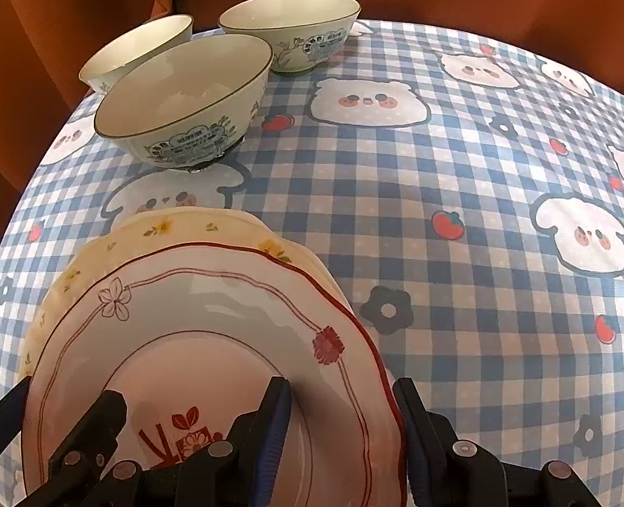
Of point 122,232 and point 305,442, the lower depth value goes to point 305,442.
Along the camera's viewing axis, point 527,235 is 0.19 m out.
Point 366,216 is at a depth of 0.20 m.
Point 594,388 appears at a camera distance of 0.14 m.
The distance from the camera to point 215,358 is 0.13 m.
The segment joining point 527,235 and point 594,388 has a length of 0.12 m.
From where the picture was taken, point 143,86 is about 0.20 m away.
